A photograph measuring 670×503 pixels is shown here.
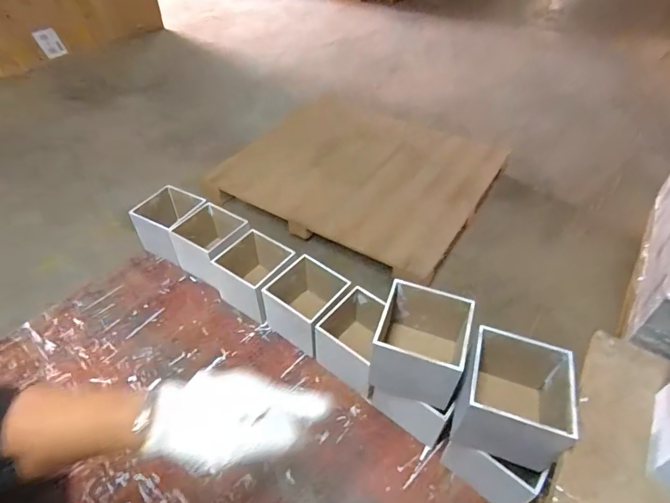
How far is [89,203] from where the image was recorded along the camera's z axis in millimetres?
2055

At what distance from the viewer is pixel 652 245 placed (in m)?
1.415

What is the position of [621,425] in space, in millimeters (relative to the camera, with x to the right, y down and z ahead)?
(330, 201, 472)

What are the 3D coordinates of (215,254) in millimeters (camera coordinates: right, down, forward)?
(-223, 6, 761)

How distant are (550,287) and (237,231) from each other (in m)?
1.221

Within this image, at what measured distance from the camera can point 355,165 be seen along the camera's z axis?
1.861m

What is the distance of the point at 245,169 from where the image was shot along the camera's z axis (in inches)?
74.09

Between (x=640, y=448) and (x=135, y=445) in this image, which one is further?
(x=640, y=448)

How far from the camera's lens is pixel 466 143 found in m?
2.129

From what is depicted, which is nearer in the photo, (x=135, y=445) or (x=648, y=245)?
(x=135, y=445)

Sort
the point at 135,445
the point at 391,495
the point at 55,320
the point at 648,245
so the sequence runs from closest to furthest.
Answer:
the point at 135,445
the point at 391,495
the point at 55,320
the point at 648,245

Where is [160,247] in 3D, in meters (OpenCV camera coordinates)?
(-0.404, -0.010, 0.946)

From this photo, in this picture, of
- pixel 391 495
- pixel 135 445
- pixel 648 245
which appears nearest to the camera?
pixel 135 445

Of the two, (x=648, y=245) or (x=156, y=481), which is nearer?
(x=156, y=481)

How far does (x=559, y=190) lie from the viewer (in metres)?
2.001

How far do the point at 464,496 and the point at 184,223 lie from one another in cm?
70.1

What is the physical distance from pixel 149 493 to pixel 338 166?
150.9 cm

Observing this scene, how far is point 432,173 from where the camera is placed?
1.880 m

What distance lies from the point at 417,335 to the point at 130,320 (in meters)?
0.540

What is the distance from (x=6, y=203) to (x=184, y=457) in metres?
2.076

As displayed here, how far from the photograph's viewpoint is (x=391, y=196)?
1716 mm

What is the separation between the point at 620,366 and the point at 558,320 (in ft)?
3.285

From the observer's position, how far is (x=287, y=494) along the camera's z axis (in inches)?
22.87
